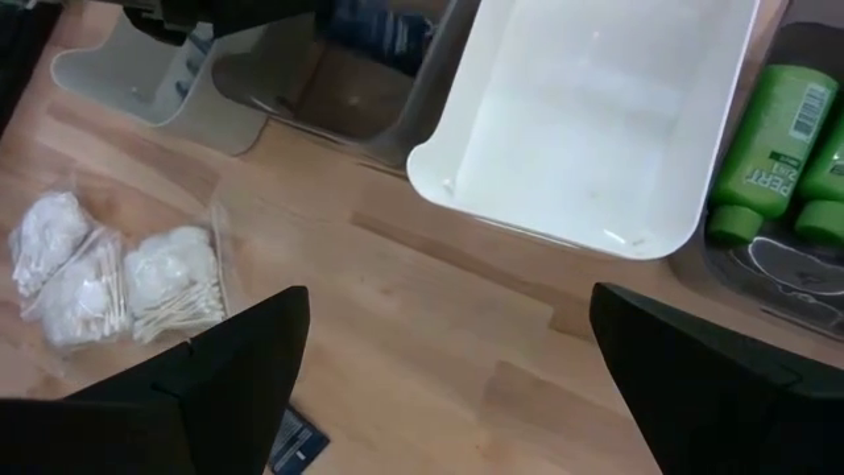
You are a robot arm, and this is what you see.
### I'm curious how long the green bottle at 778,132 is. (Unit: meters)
About 0.102 meters, I think.

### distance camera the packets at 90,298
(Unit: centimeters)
I'd say 34.7 centimeters.

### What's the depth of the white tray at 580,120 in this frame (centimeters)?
28.5 centimeters, roughly.

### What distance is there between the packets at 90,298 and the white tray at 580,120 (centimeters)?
That's roughly 40.1 centimeters.

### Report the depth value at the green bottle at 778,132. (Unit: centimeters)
Roughly 22.7 centimeters.

